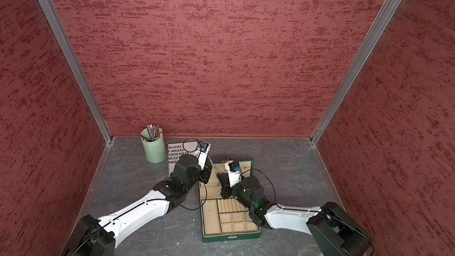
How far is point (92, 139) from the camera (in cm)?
110.8
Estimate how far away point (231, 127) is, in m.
1.223
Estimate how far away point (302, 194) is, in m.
1.016
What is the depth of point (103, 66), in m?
0.943
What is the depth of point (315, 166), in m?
1.124
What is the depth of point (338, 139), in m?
1.070
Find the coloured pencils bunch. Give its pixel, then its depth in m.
(154, 132), 1.063 m
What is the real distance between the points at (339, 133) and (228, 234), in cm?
74.5
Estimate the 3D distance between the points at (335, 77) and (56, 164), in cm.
124.2
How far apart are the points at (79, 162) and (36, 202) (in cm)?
29.1
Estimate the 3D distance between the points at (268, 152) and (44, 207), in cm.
103.0
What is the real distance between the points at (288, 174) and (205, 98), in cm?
56.3
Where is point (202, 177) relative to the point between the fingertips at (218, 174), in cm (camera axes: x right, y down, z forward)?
-6.6, 0.1, -13.5
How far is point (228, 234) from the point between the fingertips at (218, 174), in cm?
23.6
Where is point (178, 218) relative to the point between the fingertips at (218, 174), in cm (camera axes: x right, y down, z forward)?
-16.9, 19.3, 4.4
